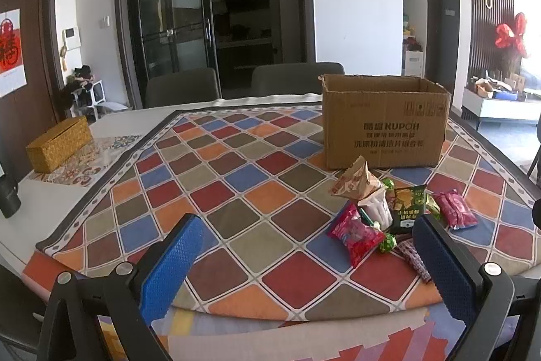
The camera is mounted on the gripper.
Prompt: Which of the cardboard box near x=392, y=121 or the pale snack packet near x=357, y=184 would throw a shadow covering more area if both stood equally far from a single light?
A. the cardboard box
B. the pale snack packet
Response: A.

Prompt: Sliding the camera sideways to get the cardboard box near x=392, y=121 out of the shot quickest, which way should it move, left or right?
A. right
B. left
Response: B.

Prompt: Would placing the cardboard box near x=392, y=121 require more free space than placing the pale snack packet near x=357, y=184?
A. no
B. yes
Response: B.

